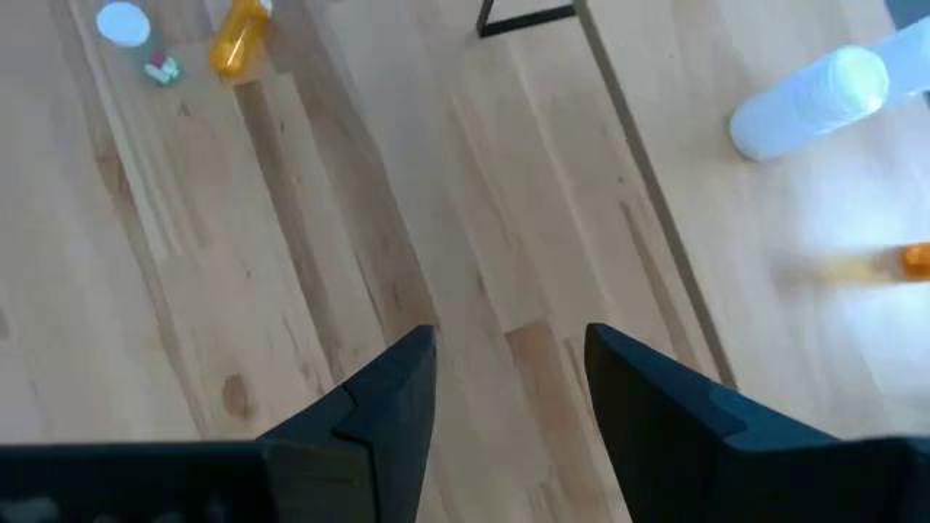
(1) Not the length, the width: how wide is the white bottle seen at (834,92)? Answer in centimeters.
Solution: My estimate is 3 cm.
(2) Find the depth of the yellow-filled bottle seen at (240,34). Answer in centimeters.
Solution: Looks like 34 cm.
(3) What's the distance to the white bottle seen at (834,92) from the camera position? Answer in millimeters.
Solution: Maybe 201 mm.
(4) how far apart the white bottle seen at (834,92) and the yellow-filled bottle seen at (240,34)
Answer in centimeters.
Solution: They're about 37 cm apart.
